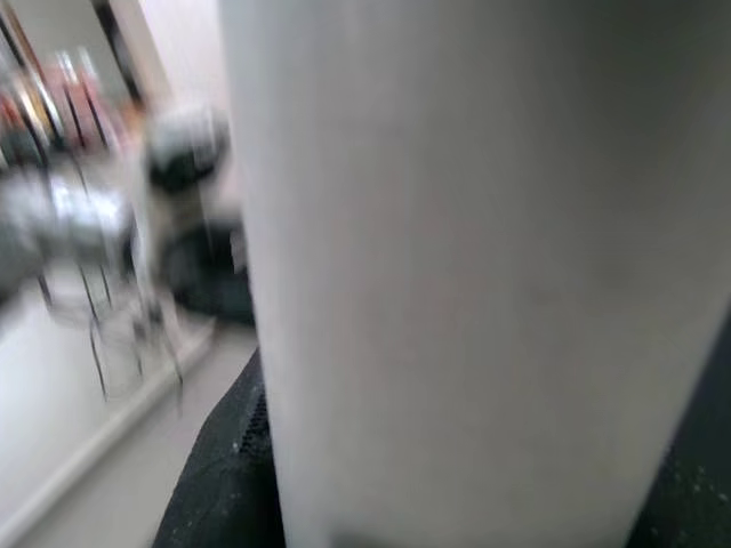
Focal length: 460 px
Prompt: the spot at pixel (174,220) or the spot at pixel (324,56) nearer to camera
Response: spot at pixel (324,56)

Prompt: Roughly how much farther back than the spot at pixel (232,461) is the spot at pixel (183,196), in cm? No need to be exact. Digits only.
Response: 20

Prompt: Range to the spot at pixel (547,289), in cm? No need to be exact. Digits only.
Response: 4

